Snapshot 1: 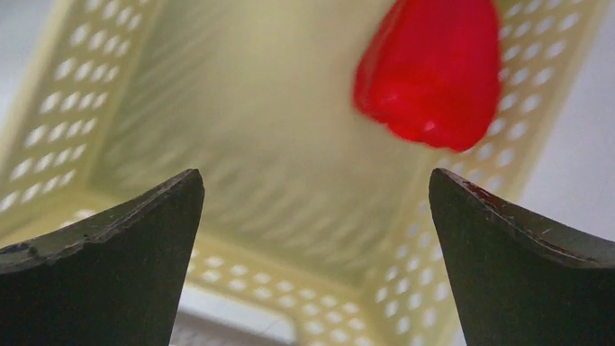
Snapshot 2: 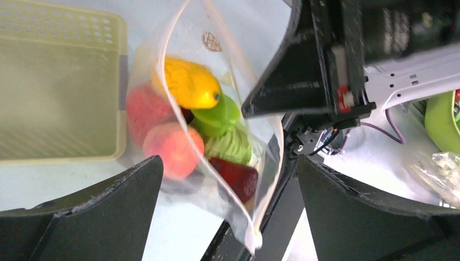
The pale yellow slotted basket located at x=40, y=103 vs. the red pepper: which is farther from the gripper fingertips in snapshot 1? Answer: the pale yellow slotted basket
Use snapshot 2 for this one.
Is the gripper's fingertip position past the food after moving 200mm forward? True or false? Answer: true
